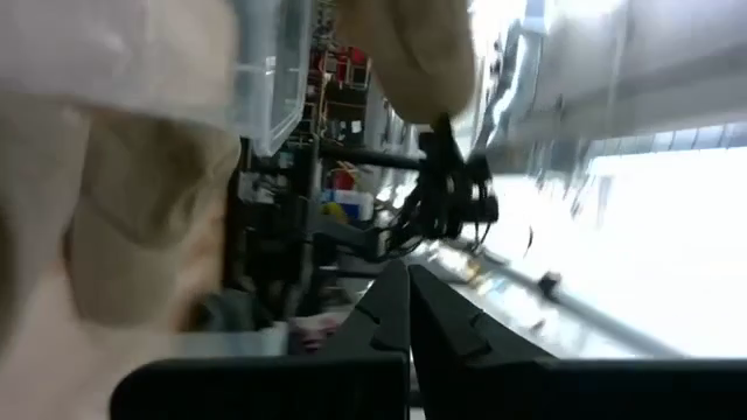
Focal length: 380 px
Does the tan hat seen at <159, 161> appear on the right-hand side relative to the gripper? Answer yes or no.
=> no
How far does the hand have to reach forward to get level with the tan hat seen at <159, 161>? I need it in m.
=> 0.175 meters
